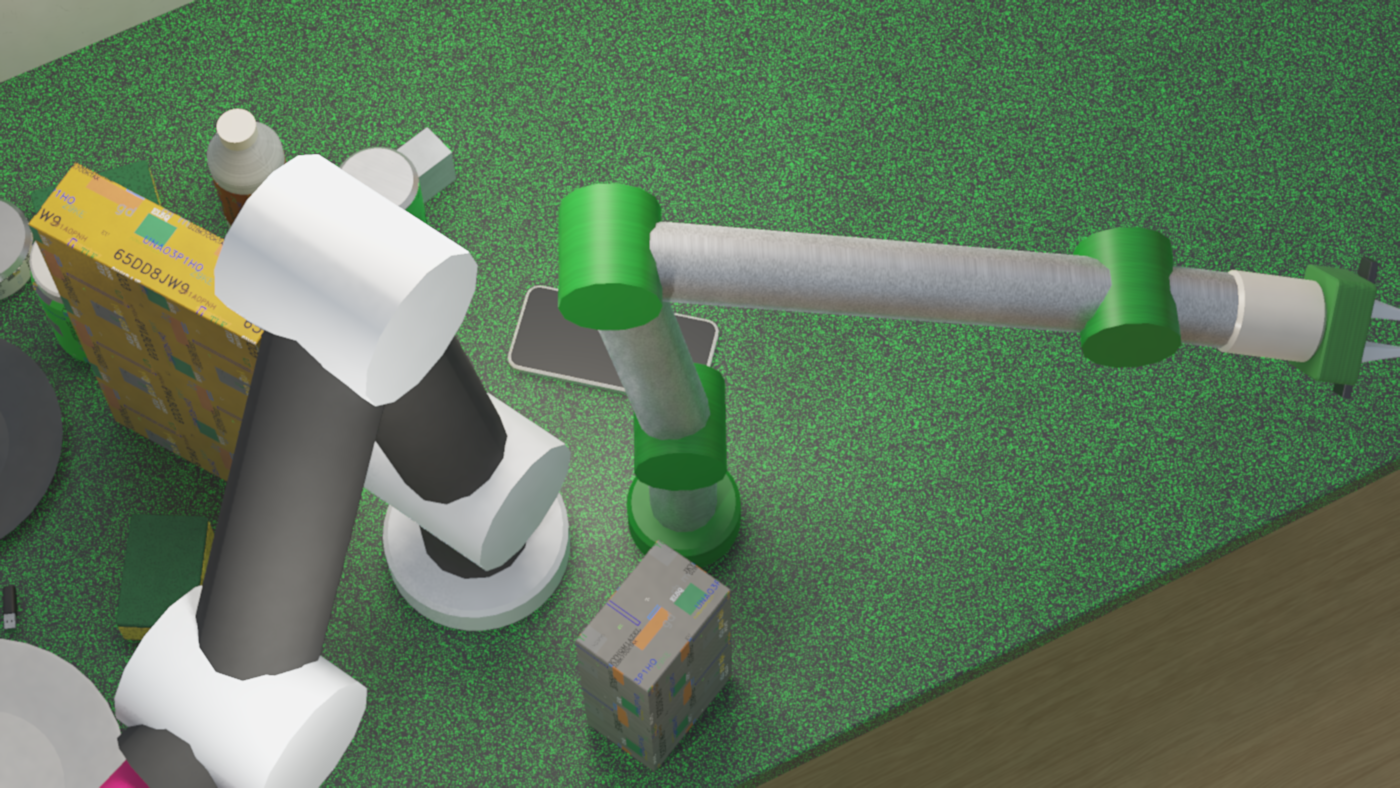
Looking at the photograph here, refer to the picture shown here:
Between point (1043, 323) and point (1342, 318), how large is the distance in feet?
0.677

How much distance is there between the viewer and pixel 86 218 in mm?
2072

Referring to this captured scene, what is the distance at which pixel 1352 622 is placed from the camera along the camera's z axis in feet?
9.953

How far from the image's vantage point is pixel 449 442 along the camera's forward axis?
2.005m

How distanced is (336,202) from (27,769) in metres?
0.667

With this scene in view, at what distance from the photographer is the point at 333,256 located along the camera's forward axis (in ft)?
5.755

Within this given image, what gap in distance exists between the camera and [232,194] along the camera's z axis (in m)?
2.357

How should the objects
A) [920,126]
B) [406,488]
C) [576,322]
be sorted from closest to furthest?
[576,322]
[406,488]
[920,126]

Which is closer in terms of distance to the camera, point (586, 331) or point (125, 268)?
point (125, 268)

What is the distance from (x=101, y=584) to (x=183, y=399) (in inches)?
7.16

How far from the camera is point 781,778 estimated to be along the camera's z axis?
297.0 cm

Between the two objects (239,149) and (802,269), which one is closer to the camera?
(802,269)

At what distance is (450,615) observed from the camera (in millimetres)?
2251

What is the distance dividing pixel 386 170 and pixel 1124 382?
1.987 feet

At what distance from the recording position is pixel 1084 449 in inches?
91.99

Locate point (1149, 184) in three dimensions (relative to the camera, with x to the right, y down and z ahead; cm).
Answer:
(36.9, -17.2, 244.0)

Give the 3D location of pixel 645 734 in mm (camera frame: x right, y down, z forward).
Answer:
(-40, 247, 2159)
